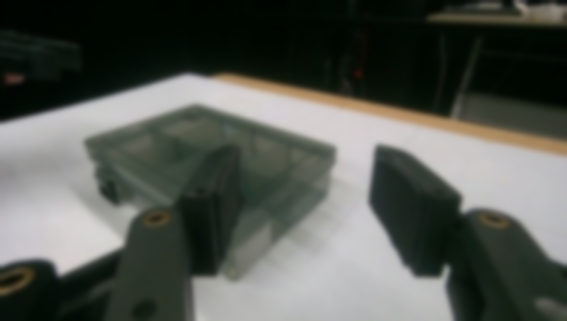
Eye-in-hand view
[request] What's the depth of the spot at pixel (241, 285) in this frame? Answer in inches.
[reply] 7.5
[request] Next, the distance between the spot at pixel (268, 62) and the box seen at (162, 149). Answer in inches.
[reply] 47.3
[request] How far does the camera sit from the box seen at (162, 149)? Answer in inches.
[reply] 11.1
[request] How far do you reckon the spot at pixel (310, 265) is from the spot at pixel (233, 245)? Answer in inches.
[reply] 2.5
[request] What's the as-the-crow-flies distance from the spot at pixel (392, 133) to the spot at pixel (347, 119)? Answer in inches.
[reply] 2.8
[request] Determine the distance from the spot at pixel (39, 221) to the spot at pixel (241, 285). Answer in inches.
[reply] 7.5
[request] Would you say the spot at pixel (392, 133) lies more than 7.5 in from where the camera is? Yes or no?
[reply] yes
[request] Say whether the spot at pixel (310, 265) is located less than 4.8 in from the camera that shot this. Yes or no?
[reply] no
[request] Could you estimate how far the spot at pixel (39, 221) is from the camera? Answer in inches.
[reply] 9.7
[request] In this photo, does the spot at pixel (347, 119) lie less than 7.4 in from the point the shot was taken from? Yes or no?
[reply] no
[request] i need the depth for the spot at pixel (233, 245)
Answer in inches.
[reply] 6.8
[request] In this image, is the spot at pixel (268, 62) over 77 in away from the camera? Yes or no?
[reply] no
